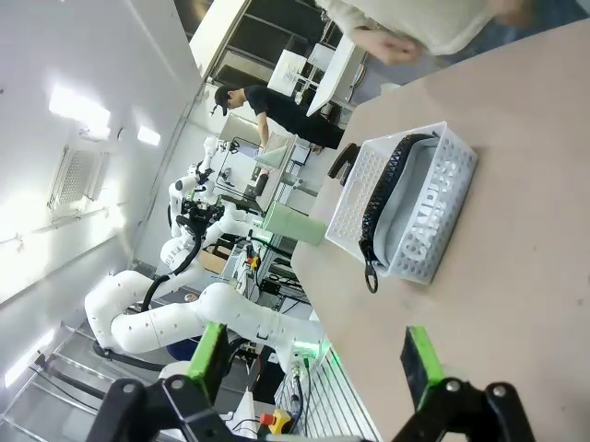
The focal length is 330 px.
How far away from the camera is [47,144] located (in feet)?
6.99

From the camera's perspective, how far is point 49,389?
266.0 cm

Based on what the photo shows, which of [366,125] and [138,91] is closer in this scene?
[366,125]

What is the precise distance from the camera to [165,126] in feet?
15.64

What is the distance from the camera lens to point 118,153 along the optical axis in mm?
3595

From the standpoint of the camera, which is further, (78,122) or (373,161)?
(78,122)

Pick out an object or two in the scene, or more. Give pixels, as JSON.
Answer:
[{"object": "basket", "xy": [363, 197]}]

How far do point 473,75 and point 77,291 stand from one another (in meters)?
4.65

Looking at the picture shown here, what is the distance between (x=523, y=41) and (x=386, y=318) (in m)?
0.46

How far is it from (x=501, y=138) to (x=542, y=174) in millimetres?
94

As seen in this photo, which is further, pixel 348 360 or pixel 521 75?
pixel 348 360

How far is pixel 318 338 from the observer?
954 millimetres

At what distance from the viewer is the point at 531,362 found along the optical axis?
8.90 inches

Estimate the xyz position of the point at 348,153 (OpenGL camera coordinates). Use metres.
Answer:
(0.140, 0.199, -0.872)

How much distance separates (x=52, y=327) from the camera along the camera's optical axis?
10.312 feet

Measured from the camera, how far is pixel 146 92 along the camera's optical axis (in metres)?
3.60

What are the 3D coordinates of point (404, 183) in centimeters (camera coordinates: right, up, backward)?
(14.4, 5.8, -42.4)

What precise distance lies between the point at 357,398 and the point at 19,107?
2550 millimetres
